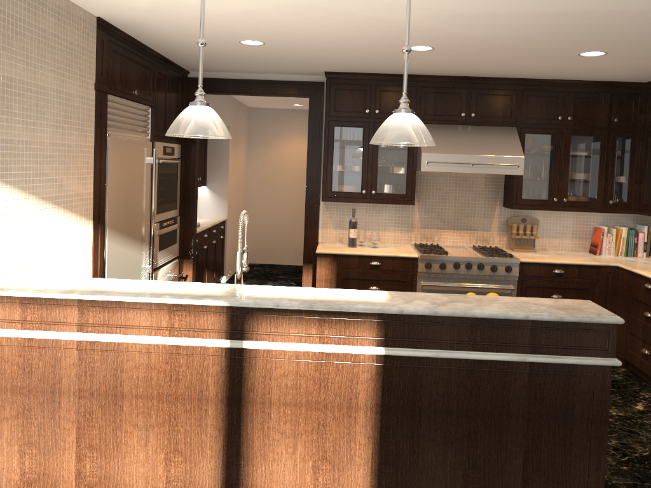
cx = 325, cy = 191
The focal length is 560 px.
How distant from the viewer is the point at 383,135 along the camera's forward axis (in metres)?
2.60

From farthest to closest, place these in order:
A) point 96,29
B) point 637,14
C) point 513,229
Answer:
point 513,229 > point 96,29 > point 637,14

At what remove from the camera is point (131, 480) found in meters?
2.53

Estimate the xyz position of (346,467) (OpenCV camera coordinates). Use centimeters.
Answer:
(9, 123, 250)

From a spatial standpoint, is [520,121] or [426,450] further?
[520,121]

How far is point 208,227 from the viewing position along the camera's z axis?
6.70 metres

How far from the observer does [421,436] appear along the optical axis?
97.8 inches

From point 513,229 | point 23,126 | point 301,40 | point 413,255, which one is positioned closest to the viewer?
point 23,126

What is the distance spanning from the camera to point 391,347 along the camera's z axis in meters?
2.46

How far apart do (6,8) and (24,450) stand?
6.71ft

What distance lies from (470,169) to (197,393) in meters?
3.40

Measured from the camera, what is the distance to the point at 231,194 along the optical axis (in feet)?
26.2

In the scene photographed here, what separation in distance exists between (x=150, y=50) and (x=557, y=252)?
168 inches

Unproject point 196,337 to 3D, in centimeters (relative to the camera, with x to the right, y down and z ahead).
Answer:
(-57, 65, 249)

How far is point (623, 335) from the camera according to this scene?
496cm

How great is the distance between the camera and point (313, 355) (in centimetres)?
247

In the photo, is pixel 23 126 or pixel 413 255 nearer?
pixel 23 126

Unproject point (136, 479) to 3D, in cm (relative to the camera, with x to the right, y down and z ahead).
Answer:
(-85, 130, 253)

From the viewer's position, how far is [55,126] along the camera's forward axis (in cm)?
315

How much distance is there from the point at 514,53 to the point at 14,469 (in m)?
4.01

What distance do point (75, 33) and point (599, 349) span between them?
3253 millimetres

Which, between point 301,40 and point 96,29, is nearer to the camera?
point 96,29

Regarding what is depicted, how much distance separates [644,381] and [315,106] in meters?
3.83
